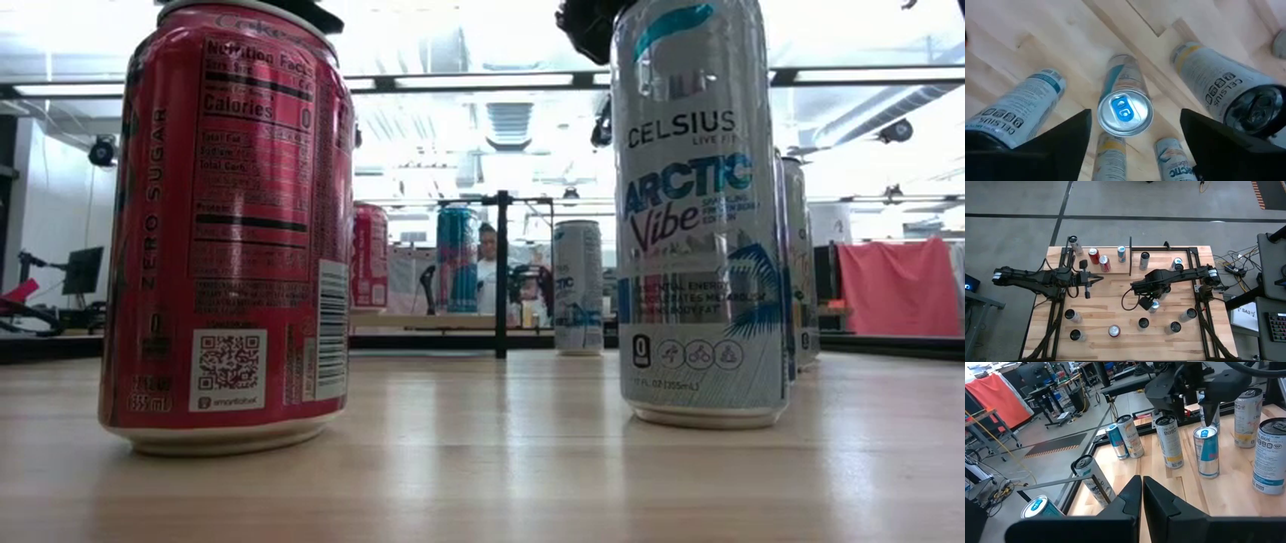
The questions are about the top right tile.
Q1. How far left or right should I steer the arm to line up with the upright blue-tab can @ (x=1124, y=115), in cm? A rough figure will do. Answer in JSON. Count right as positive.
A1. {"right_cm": -1}

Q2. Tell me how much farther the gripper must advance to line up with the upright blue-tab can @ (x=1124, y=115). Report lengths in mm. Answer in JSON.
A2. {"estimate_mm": 37}

